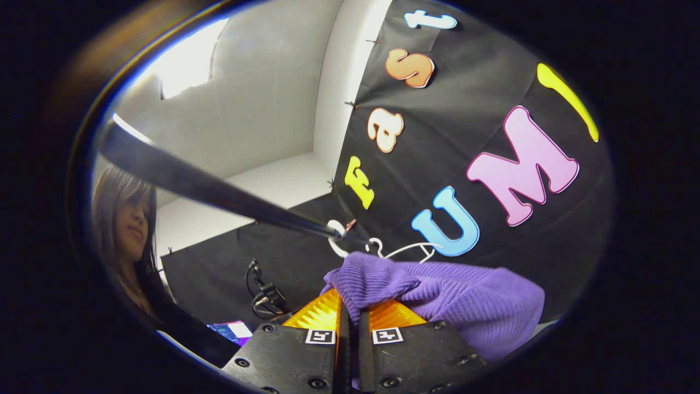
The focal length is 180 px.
Operator: What's the z-distance of the point at (402, 231) from the camera?
Robot: 0.842 m
Operator: nearer the camera? the point at (298, 99) or the point at (378, 139)
Robot: the point at (378, 139)
Operator: Camera-to-point at (468, 137) range?
Robot: 0.416 m
Operator: Looking at this photo, what's the depth of the point at (259, 155)?
Robot: 2.142 m
Operator: Compare the depth of the point at (364, 179) and the point at (298, 110). Which is farther?
Robot: the point at (298, 110)
Operator: Distance from the point at (402, 231) to the point at (298, 110)?
Robot: 2.054 m
Operator: Tell me the distance between the point at (468, 137) and the point at (259, 155).
Robot: 2.448 m
